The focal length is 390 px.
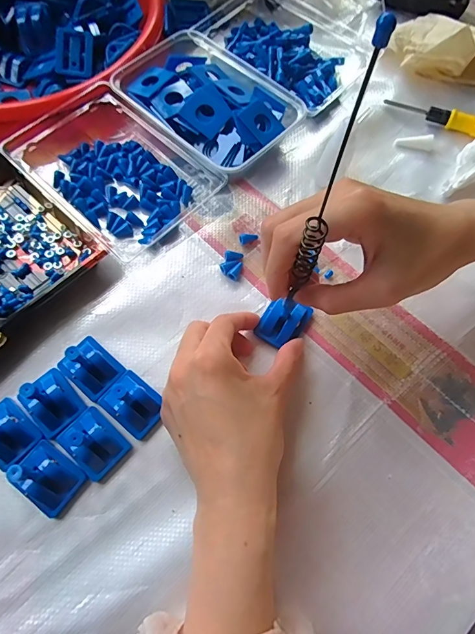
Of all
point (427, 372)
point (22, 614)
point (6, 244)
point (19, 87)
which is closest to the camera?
point (22, 614)

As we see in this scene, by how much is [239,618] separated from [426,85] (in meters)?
0.52

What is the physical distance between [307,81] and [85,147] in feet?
0.78

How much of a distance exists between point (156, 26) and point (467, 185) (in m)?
0.36

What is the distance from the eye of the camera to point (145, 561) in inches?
9.91

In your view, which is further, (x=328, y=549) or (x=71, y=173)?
(x=71, y=173)

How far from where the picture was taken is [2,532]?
26.2cm

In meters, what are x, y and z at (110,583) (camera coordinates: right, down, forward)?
(-0.082, 0.172, 0.248)

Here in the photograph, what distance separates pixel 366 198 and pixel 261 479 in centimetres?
16.9

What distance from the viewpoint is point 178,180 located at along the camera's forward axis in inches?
14.46

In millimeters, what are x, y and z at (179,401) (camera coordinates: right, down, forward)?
(-37, 54, 249)

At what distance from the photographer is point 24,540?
261mm

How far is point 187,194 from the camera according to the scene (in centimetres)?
36.6

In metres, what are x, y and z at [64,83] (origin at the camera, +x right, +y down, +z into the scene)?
(-0.176, -0.237, 0.407)

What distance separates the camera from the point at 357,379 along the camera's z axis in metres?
0.30

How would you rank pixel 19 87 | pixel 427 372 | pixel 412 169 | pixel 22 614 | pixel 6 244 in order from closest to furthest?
pixel 22 614 < pixel 427 372 < pixel 6 244 < pixel 412 169 < pixel 19 87

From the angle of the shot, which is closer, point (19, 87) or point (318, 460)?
point (318, 460)

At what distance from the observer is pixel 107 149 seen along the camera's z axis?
384mm

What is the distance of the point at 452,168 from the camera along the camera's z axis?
382mm

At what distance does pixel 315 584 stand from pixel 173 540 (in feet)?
0.32

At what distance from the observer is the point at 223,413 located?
9.16 inches

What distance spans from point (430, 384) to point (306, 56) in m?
0.37

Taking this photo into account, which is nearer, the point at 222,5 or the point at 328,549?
the point at 328,549
